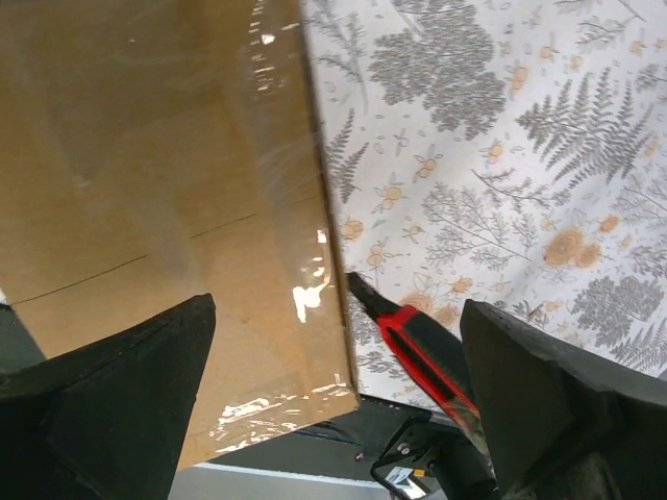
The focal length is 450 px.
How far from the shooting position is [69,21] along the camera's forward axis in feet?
0.382

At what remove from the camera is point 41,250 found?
14.2cm

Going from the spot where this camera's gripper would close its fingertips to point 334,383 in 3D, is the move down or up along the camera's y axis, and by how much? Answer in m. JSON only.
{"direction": "down", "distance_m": 0.043}

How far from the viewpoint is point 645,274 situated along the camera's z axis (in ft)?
1.707

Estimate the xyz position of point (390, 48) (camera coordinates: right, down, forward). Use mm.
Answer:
(39, -136, 303)

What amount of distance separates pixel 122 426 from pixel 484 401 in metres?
0.094

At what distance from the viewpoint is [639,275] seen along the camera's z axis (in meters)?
0.518

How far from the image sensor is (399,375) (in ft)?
1.551

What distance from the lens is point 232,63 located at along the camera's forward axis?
132 mm

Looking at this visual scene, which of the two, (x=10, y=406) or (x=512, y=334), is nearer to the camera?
(x=10, y=406)

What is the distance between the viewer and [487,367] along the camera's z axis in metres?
0.124

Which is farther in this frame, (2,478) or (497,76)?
(497,76)

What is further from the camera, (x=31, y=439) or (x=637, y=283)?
(x=637, y=283)

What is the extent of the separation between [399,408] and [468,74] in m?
0.353

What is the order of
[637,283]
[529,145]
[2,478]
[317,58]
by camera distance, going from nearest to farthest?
[2,478] < [317,58] < [529,145] < [637,283]

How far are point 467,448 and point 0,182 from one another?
1.834 ft

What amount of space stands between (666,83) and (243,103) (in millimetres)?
422

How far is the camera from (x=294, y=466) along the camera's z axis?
1.603ft

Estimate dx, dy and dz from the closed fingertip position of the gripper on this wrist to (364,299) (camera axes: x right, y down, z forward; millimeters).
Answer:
(13, 1, 48)

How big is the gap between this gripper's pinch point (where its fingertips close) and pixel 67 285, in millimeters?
90

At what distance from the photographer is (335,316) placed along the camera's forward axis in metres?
0.191

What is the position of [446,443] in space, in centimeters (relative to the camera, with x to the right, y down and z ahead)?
(13.9, 23.8, 54.4)

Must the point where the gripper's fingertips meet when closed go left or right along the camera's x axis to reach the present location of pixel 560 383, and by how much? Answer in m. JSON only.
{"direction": "right", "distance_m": 0.042}

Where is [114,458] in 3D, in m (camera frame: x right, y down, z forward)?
(-0.043, 0.041, 0.088)

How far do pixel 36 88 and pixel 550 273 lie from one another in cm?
46.9

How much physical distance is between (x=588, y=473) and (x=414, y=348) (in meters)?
0.108

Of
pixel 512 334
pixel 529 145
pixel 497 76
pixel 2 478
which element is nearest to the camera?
pixel 2 478
